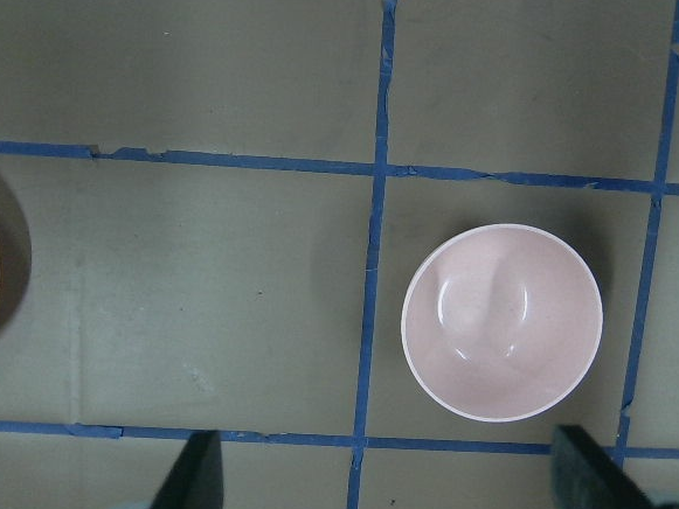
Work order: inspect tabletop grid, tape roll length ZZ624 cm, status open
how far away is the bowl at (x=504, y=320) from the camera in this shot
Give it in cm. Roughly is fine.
46 centimetres
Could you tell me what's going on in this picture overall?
The camera looks down on a dull grey-beige surface divided into a grid by strips of blue tape. An empty pink bowl sits in one section on the right, and part of a dark brown rounded object shows at the left edge. Two dark, blurry gripper fingers poke in from the bottom.
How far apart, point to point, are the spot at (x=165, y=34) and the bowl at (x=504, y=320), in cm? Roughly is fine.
36 centimetres
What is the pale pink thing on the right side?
An empty bowl
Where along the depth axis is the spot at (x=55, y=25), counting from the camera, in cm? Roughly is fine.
42 centimetres
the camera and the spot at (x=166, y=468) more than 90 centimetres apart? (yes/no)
No
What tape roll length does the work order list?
The work order lists a tape roll length of ZZ624 cm.
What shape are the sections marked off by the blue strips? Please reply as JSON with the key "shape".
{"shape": "rectangle"}
